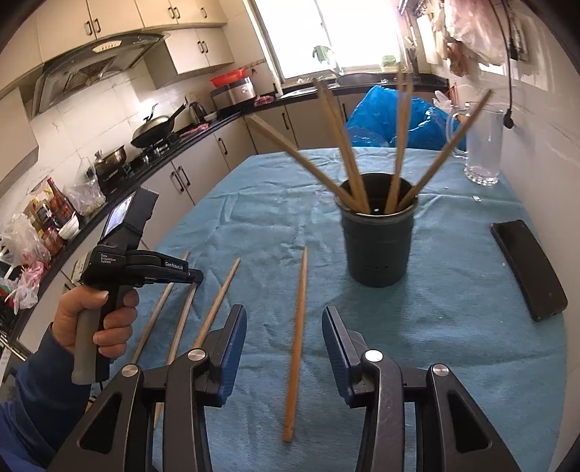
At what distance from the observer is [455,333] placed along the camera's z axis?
168mm

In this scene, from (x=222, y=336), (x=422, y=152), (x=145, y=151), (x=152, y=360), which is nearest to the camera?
(x=222, y=336)

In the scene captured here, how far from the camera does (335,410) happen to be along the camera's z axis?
15.2 cm

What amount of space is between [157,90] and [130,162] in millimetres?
678

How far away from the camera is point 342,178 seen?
437mm

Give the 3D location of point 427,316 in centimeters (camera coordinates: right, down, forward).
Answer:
(14.0, 7.8, 19.3)

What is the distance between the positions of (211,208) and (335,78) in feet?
5.740

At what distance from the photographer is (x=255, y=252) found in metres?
0.336

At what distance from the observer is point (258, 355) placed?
0.212 metres

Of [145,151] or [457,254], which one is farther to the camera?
[145,151]

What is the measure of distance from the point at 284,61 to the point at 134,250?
2232 mm

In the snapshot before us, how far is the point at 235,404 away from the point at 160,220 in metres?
1.091

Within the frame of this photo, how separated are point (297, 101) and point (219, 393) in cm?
160.2

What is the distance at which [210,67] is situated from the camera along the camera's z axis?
4.979ft

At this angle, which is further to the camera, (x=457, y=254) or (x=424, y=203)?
(x=424, y=203)

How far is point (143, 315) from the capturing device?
28.9 centimetres

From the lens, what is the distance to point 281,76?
5.914ft

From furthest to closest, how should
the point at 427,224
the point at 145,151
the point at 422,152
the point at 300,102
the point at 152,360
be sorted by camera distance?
the point at 300,102 → the point at 145,151 → the point at 422,152 → the point at 427,224 → the point at 152,360

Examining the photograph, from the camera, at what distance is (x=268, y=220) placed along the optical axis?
1.281 feet

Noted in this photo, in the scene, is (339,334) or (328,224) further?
(328,224)

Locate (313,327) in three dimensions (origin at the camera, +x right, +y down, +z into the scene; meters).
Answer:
(0.024, 0.093, 0.223)

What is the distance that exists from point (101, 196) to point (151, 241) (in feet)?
1.142

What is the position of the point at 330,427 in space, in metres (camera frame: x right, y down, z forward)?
(0.036, 0.157, 0.140)
